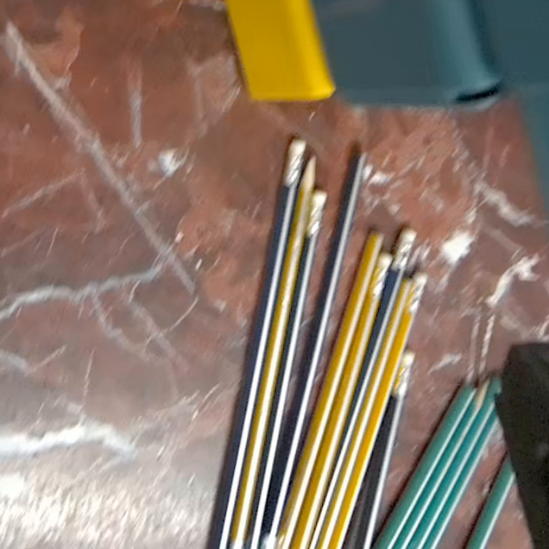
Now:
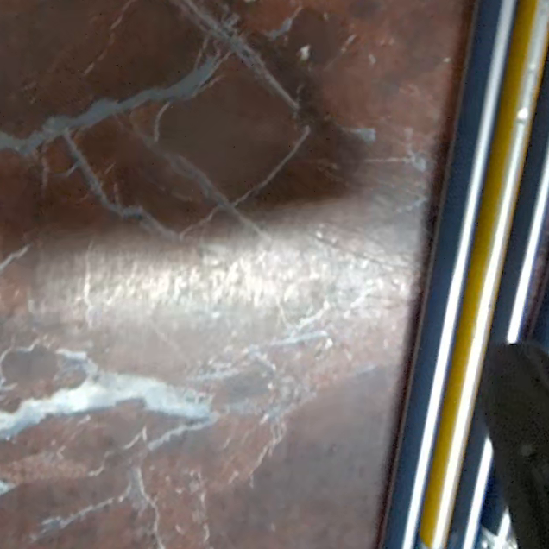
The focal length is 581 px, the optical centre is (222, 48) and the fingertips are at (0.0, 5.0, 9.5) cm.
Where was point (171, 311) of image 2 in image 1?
[124, 389]
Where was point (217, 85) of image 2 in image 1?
[160, 276]
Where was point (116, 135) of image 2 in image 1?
[114, 295]
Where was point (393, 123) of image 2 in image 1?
[232, 301]
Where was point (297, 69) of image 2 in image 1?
[194, 272]
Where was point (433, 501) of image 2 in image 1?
[238, 514]
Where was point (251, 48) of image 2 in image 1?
[177, 260]
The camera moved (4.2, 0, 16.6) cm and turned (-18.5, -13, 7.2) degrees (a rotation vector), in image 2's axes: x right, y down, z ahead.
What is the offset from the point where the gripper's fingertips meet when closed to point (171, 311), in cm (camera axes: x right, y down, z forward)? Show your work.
In image 1: (124, 389)
Lens distortion: small, but non-square pixels can throw off triangulation
Depth by eye: about 12.1 cm
Right of the camera: about -1.1 cm
Down from the camera: about 5.1 cm
From the fingertips = (right, down, depth) - fingertips = (-1.1, 5.1, 12.1) - (0.0, 5.0, 9.5) = (-1.1, 0.1, 2.6) cm
Between the fingers? no
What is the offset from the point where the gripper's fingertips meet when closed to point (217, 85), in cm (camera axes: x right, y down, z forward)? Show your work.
In image 1: (160, 276)
Lens distortion: small
Corrected for the turn = (160, 276) rotated by (18.5, 13, -7.2) degrees = (309, 76)
Shift in x = 309 - 217 = 92 px
Pixels from centre = 309 - 222 = 87 px
Depth = (focal length * move right - pixels from centre * move ahead) / shift = (581 * 4.2 - 87 * 16.6) / 92 = (2440.2 - 1444.2) / 92 = 996 / 92 = 10.8 cm
Right of the camera = (x - centre x) * depth / focal length = (217 - 222) * 10.8 / 581 = -0.1 cm
Down from the camera = (y - centre y) * depth / focal length = (85 - 48) * 10.8 / 581 = 0.7 cm
From the fingertips = (right, down, depth) - fingertips = (-0.1, 0.7, 10.8) - (0.0, 5.0, 9.5) = (-0.1, -4.3, 1.3) cm
Between the fingers? no
